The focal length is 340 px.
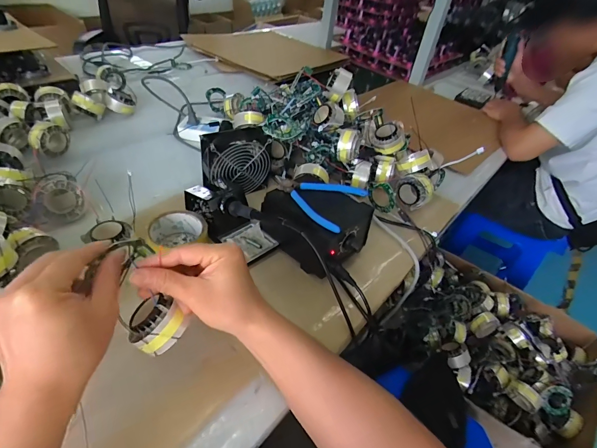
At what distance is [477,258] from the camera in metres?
1.526

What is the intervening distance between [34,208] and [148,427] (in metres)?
0.379

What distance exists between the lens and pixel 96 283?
0.299m

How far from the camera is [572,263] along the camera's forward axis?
5.868 feet

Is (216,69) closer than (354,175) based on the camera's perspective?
No

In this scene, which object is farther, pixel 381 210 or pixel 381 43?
pixel 381 43

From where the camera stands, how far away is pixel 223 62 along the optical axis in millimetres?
1183

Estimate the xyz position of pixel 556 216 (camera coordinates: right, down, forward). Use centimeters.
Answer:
(78.9, -2.3, 103.2)

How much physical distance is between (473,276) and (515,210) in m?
0.258

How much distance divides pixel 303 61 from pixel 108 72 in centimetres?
79.6

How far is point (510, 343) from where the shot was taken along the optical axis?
868 millimetres

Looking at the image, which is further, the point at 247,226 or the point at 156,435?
the point at 247,226

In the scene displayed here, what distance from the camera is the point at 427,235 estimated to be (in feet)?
2.006

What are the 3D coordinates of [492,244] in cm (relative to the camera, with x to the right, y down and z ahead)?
(82.1, 8.6, 142.2)

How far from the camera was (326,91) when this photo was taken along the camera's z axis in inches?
28.30

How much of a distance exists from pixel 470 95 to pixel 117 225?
1.246 metres

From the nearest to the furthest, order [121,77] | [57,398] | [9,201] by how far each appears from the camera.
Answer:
[57,398] → [9,201] → [121,77]

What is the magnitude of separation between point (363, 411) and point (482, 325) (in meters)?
0.645

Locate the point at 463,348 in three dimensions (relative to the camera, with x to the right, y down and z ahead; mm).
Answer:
(384, 290, 785)

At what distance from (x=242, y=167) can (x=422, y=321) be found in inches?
24.04

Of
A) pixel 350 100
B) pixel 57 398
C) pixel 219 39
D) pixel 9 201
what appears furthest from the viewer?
pixel 219 39

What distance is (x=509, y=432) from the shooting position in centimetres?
69.8

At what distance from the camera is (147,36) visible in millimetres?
1975
